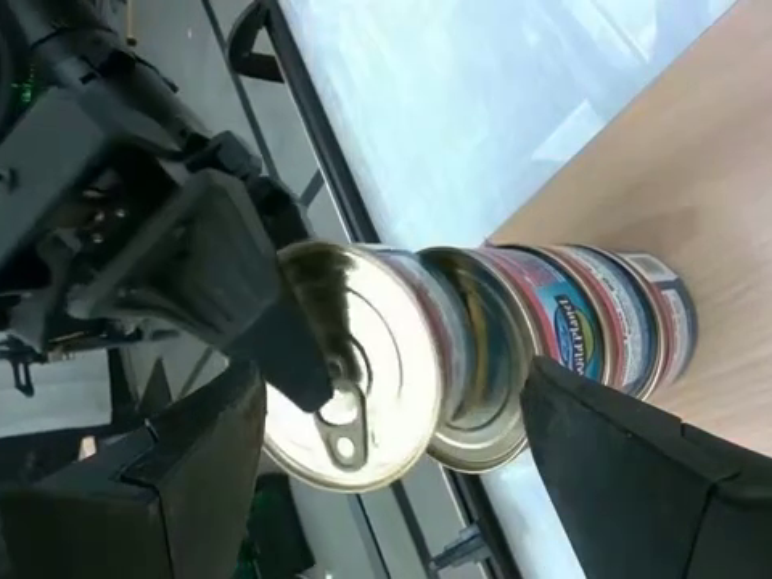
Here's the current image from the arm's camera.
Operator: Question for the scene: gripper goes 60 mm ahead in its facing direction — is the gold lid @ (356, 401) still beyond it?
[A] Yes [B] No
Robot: [B] No
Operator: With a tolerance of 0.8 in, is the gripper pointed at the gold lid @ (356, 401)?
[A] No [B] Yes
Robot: [A] No
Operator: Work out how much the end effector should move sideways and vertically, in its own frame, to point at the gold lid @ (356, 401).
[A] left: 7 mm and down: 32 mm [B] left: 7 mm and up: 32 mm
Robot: [A] left: 7 mm and down: 32 mm
